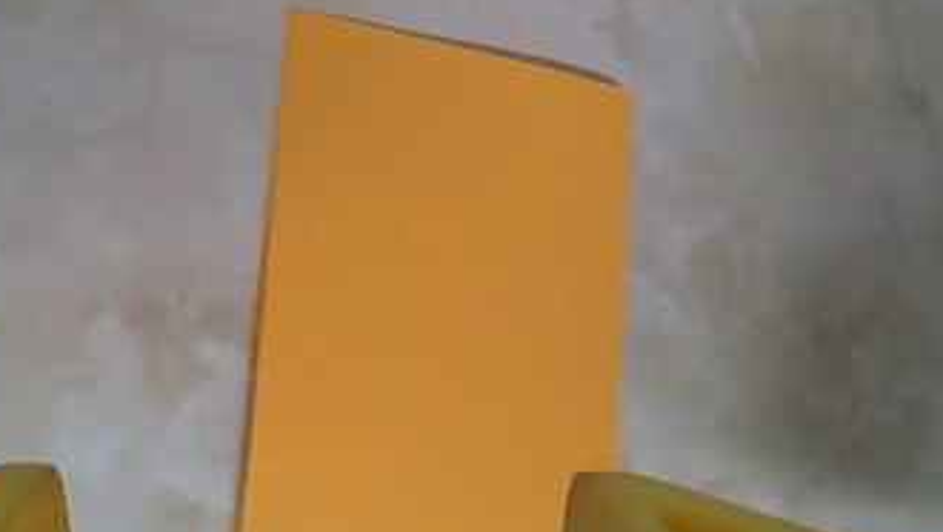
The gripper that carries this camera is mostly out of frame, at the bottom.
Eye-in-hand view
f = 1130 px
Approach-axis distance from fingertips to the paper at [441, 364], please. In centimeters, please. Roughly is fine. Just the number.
13
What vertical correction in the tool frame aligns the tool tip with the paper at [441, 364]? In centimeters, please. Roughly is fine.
down 8
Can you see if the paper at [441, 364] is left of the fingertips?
No
